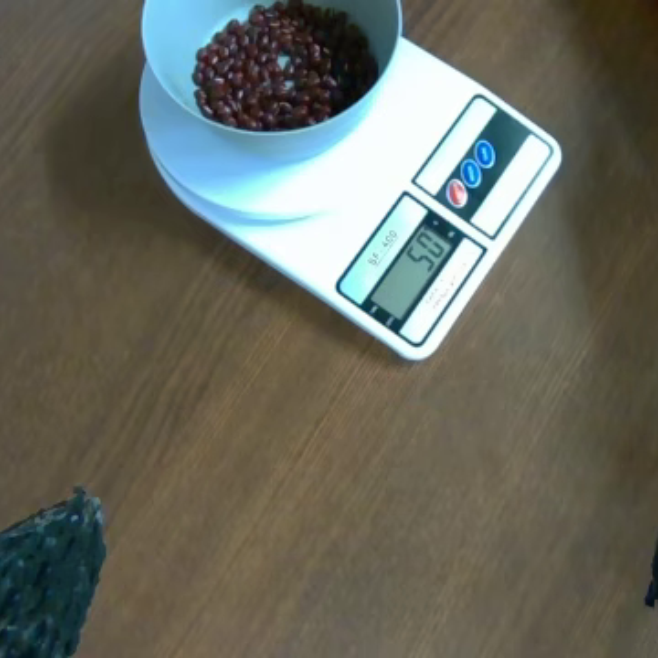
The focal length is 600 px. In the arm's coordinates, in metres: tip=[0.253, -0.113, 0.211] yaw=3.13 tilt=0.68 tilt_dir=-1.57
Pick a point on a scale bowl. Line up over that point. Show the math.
Scale bowl: at (174, 37)
Going straight down, the gripper lands at: (391, 490)
Error right in the image ≈ -0.109 m
Error up in the image ≈ 0.218 m
Image right, in the arm's axes = (cos(yaw), sin(yaw)) = (cos(3.13), sin(3.13)) = (-1.000, 0.012)
Image up, in the arm's axes = (-sin(yaw), cos(yaw)) = (-0.012, -1.000)
Move = error right · image right + error up · image up = -0.109 · (-1.000, 0.012) + 0.218 · (-0.012, -1.000) = (0.106, -0.219) m
Goal = tip + move = (0.253, -0.113) + (0.106, -0.219) = (0.359, -0.332) m
Length of the move = √(0.106² + (-0.219)²) = 0.243 m
Already lined up (within 0.02 m)? 0.243 ≥ 0.02, so no
